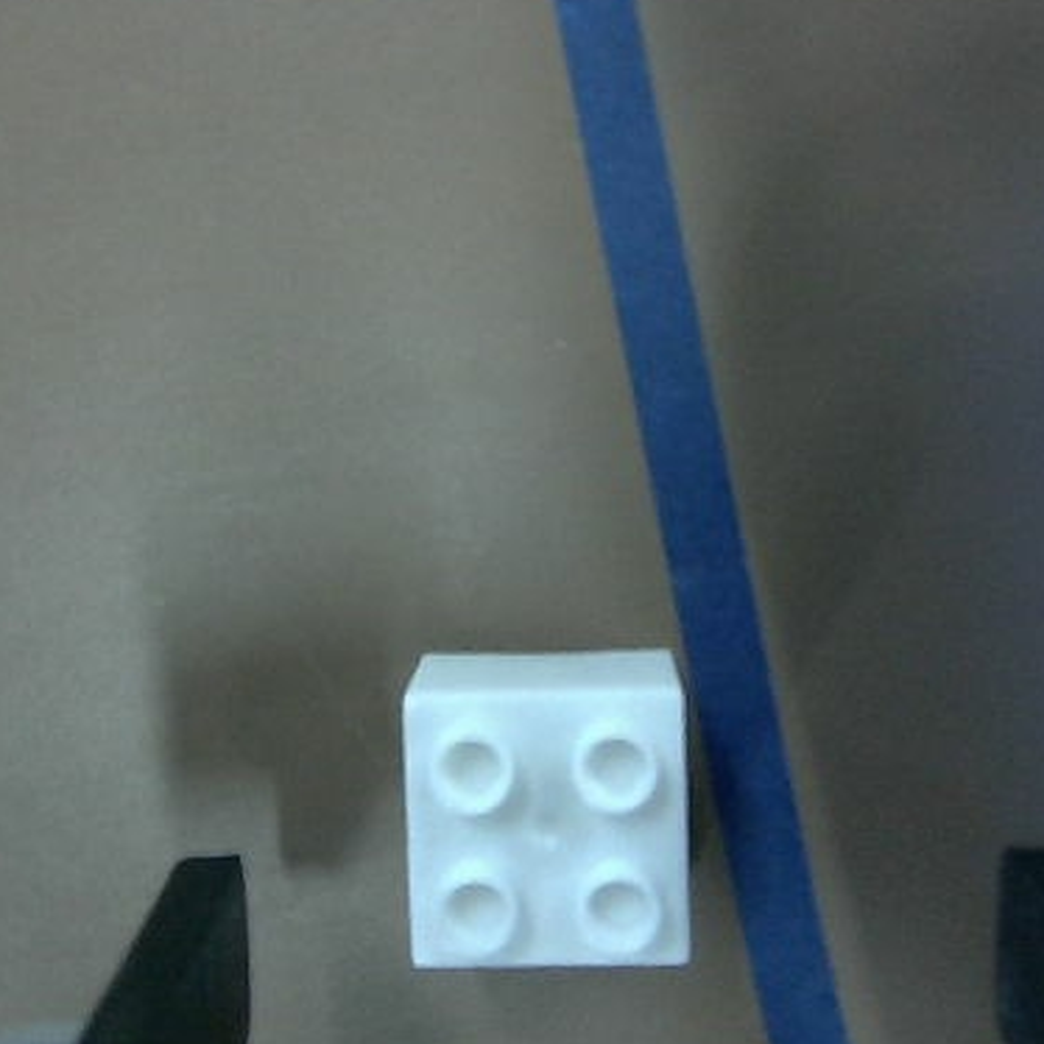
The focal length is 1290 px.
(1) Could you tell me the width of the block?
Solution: Around 32 millimeters across.
